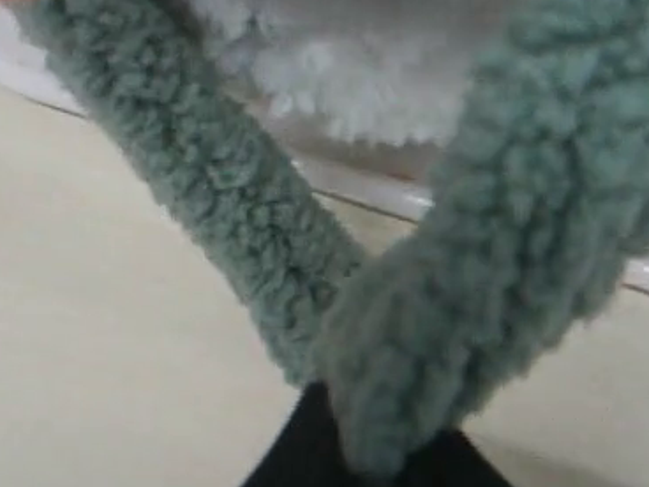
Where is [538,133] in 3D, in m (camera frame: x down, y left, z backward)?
(-0.011, -0.022, -0.090)

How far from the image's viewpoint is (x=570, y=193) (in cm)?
9.1

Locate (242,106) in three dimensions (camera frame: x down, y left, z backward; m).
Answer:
(-0.022, 0.013, -0.138)

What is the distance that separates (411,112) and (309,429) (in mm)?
54

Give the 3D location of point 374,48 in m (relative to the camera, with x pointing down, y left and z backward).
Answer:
(-0.027, -0.007, -0.122)

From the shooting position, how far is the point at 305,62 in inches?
5.02

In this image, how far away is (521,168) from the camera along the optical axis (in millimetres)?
91

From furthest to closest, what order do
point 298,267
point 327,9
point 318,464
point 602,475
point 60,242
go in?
point 60,242, point 602,475, point 298,267, point 327,9, point 318,464

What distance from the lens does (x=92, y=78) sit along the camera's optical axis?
0.123 meters

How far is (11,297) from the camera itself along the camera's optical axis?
0.239m

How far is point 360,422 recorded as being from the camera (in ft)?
0.329

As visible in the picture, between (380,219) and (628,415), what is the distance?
7.0cm

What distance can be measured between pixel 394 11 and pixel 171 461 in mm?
145

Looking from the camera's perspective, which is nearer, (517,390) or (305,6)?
(305,6)

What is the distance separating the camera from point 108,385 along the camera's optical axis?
0.228 m

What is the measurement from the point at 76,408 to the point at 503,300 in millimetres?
164

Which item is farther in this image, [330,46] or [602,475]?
[602,475]

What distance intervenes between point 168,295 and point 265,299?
0.080 meters

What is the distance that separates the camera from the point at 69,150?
0.236 m

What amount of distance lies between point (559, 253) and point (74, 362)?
168 millimetres

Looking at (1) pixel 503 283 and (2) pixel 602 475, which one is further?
(2) pixel 602 475

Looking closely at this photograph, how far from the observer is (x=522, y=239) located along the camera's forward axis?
0.306ft

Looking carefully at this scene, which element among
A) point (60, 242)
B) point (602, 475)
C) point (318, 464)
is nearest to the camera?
point (318, 464)
